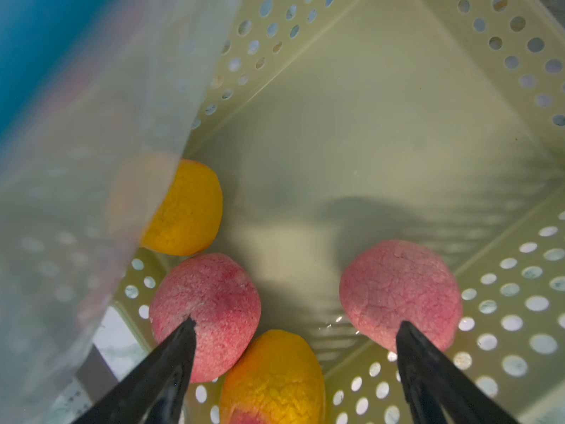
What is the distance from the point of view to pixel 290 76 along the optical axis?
0.178 metres

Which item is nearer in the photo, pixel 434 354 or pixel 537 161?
pixel 434 354

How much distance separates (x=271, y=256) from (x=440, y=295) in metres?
0.110

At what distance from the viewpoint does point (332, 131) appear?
175 millimetres

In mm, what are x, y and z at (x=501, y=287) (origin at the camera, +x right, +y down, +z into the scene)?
(126, 40, 134)

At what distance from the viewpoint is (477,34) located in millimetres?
146

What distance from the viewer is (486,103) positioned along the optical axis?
16.0cm

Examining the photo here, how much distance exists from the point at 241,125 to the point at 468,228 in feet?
0.595

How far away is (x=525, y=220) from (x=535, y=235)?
17mm

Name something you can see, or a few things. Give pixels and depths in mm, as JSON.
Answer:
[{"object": "basket", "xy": [363, 110], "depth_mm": 172}]

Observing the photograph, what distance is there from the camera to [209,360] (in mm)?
139

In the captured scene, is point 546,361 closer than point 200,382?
Yes

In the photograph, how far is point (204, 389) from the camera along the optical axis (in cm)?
15.6

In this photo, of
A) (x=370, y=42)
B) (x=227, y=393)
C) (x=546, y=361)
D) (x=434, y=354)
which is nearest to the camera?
(x=434, y=354)

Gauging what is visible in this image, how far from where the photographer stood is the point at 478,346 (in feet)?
0.388

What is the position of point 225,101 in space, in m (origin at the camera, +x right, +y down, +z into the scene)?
(-0.042, -0.076, 0.173)

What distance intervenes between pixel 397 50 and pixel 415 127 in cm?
5.5

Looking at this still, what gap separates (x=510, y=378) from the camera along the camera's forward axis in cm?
10.1
